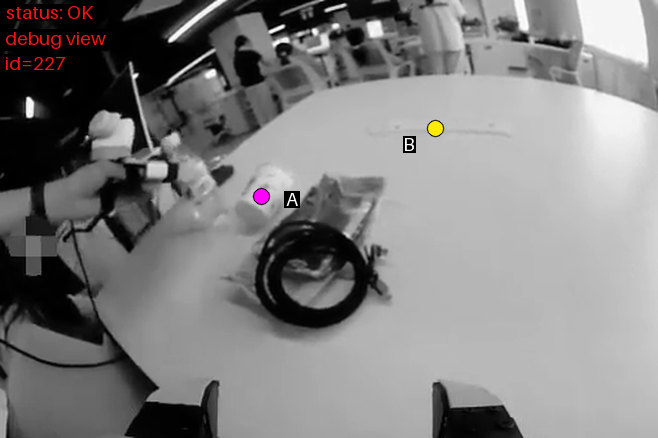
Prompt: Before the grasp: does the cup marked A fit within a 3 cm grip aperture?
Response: no

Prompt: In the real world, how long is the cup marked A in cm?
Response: The maximum extent of the cup marked A is roughly 10.4 cm.

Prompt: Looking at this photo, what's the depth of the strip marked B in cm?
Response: The strip marked B is at a depth of 46.9 cm.

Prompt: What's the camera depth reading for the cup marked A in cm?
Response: Looking through the camera, the cup marked A is about 37.6 cm away.

